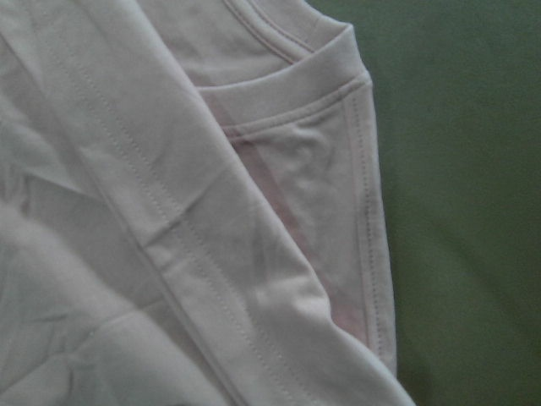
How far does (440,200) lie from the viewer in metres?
0.152

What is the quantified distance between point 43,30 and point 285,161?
0.111m

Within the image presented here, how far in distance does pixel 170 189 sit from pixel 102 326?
0.195ft

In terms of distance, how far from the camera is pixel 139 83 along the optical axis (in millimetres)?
155

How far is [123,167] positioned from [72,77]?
42 millimetres

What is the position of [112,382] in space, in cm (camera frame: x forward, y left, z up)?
(15.1, 6.1, -7.0)

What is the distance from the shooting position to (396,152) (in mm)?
154

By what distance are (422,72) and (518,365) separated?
11.9cm

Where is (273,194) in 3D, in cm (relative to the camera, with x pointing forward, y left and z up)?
(15.4, -0.1, 0.3)

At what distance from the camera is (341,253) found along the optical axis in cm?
15.2

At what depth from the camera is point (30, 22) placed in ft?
0.514

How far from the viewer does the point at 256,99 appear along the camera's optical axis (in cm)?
15.5

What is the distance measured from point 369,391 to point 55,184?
146 mm

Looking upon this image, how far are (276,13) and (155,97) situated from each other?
59 millimetres

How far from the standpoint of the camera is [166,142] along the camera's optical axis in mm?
154

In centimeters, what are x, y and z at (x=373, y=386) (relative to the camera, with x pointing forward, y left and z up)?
(14.9, -3.9, -7.0)

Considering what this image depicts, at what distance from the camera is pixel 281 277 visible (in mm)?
151

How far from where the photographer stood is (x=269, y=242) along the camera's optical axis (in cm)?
15.2
